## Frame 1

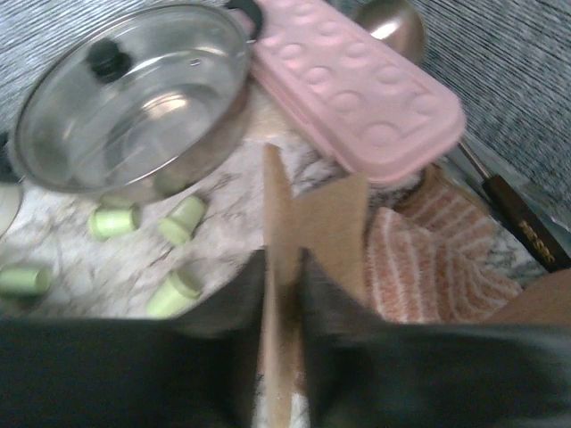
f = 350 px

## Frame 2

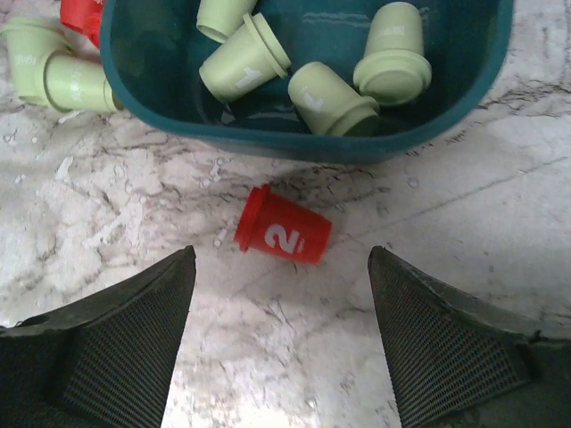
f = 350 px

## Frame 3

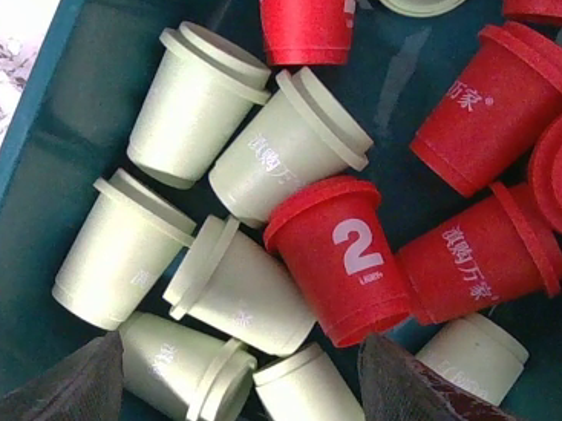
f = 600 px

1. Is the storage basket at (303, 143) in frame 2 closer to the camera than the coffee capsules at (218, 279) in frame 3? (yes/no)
Yes.
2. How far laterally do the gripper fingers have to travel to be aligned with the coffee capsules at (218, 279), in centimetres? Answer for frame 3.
0.4 to the left
